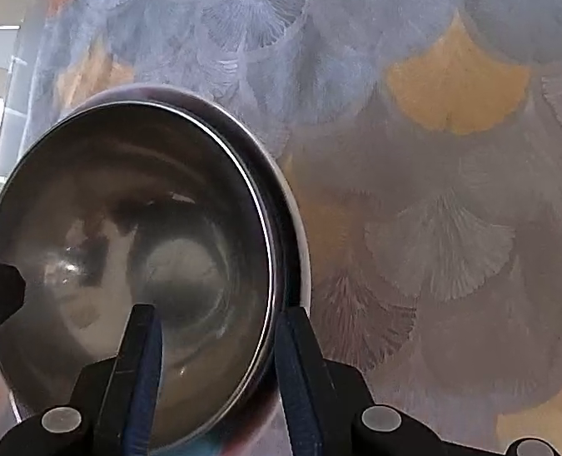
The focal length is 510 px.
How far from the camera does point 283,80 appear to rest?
0.230 m

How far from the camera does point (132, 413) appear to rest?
8.3cm

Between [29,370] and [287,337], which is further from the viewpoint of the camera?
[29,370]

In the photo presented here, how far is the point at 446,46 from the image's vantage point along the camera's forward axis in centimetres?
19.9

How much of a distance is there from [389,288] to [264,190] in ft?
0.297

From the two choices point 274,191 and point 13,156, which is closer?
point 274,191

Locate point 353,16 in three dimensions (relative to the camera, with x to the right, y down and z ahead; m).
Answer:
(0.035, -0.093, 0.215)

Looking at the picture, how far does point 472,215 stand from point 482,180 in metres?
0.015

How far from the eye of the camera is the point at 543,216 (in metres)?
0.188

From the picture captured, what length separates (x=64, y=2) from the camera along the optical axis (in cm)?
29.0

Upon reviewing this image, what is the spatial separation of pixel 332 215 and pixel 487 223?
0.221 feet

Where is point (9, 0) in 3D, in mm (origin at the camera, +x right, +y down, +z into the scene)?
(-224, -190, 357)

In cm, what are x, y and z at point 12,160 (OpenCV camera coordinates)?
(-18.1, -4.4, 31.3)

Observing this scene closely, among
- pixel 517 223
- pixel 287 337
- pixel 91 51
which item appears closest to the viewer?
pixel 287 337

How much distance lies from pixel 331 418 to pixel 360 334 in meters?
0.139

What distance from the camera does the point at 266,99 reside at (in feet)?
0.769

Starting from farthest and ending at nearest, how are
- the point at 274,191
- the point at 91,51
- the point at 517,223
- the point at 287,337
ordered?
the point at 91,51, the point at 517,223, the point at 274,191, the point at 287,337

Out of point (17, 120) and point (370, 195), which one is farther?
point (17, 120)

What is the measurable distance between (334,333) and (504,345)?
0.245 feet

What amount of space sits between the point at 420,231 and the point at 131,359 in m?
0.146

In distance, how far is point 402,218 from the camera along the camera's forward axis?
21.2 cm

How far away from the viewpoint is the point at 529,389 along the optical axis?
189mm

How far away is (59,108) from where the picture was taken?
0.954ft
